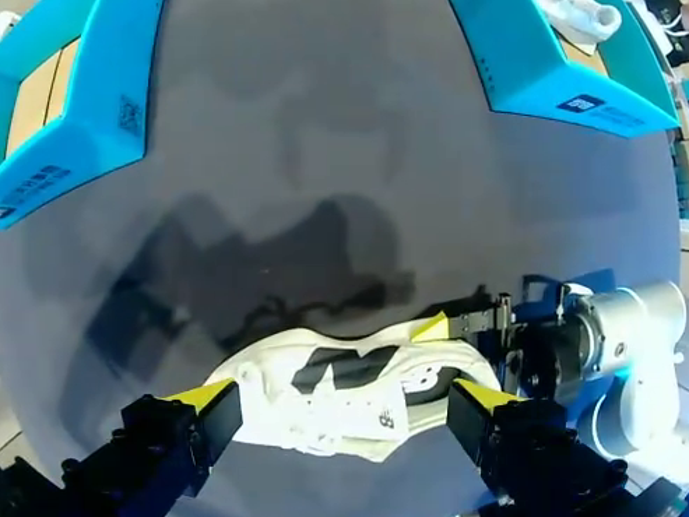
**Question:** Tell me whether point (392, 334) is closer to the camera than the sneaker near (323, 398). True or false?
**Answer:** False.

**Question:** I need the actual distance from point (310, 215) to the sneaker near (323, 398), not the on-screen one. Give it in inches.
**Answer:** 6.7 inches.

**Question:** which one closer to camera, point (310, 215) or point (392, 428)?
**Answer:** Point (392, 428).

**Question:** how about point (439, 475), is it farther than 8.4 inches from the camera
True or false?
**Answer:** True.

